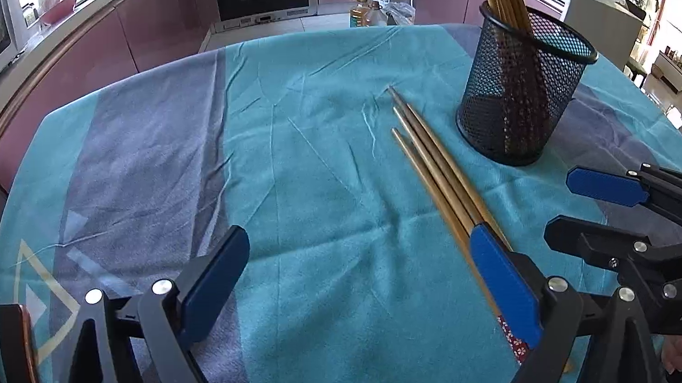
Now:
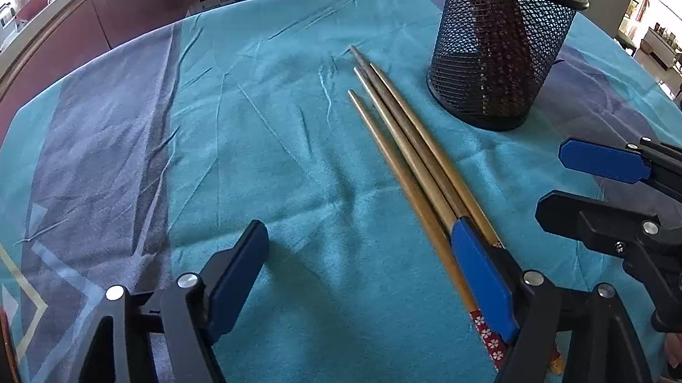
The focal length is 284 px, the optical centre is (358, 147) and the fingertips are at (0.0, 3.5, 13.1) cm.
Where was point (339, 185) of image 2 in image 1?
[387, 211]
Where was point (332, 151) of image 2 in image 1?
[379, 182]
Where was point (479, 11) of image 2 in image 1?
[505, 62]
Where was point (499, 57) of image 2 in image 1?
[520, 102]
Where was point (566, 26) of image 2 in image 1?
[578, 76]
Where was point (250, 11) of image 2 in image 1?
[292, 45]
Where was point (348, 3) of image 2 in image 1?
[383, 42]
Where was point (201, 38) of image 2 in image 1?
[246, 67]
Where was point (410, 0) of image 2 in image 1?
[440, 42]
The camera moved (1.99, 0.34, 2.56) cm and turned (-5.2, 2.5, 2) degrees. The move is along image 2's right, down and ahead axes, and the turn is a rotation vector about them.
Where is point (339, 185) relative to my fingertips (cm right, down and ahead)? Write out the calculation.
Same point in image 1: (387, 211)
Lens distortion: small
Corrected for the turn = (387, 211) rotated by (5.2, -2.5, -2) degrees = (376, 183)
Disparity in x = 376 - 339 = 37 px
Pixels from centre = 376 - 358 = 18 px
Depth = (focal length * move right - pixels from centre * move ahead) / disparity = (284 * 1.99 - 18 * 2.56) / 37 = (565.16 - 46.08) / 37 = 519.08 / 37 = 14.0 cm
Right of the camera = (x - centre x) * depth / focal length = (339 - 358) * 14.0 / 284 = -0.9 cm
Down from the camera = (y - centre y) * depth / focal length = (185 - 147) * 14.0 / 284 = 1.9 cm
Offset = (right, down, depth) - fingertips = (-0.9, 1.9, 14.0) - (0.0, 3.5, 13.1) = (-0.9, -1.6, 0.9) cm
Would the fingertips close on that exact spot? maybe
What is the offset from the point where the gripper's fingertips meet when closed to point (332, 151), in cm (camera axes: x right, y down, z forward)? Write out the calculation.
Same point in image 1: (379, 182)
Lens distortion: small
Corrected for the turn = (379, 182) rotated by (5.2, -2.5, -2) degrees = (367, 155)
Disparity in x = 367 - 332 = 35 px
Pixels from centre = 367 - 358 = 9 px
Depth = (focal length * move right - pixels from centre * move ahead) / disparity = (284 * 1.99 - 9 * 2.56) / 35 = (565.16 - 23.04) / 35 = 542.12 / 35 = 15.5 cm
Right of the camera = (x - centre x) * depth / focal length = (332 - 358) * 15.5 / 284 = -1.4 cm
Down from the camera = (y - centre y) * depth / focal length = (151 - 147) * 15.5 / 284 = 0.2 cm
Offset = (right, down, depth) - fingertips = (-1.4, 0.2, 15.5) - (0.0, 3.5, 13.1) = (-1.4, -3.3, 2.4) cm
Would the fingertips close on that exact spot? no
